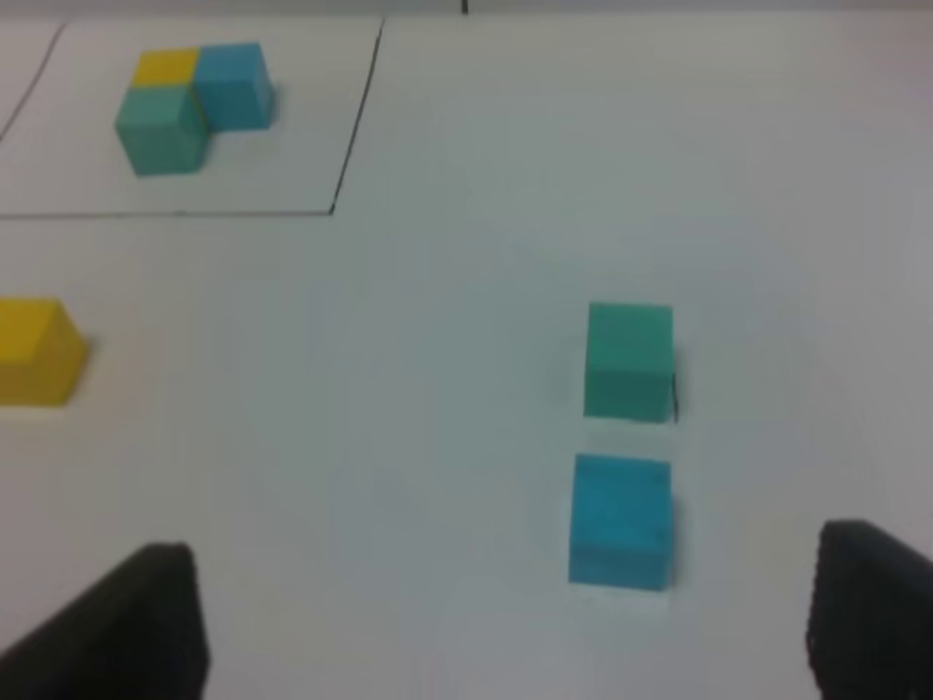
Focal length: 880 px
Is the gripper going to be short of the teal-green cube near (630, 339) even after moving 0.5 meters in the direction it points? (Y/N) N.
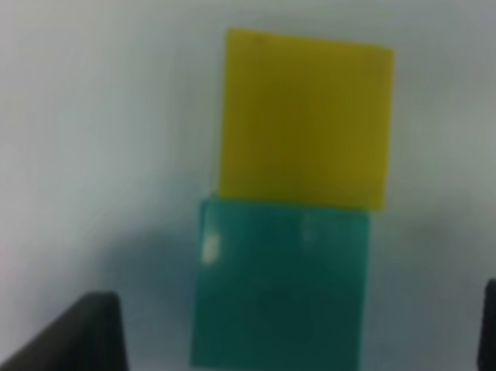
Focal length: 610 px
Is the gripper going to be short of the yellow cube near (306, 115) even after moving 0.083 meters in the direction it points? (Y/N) N.
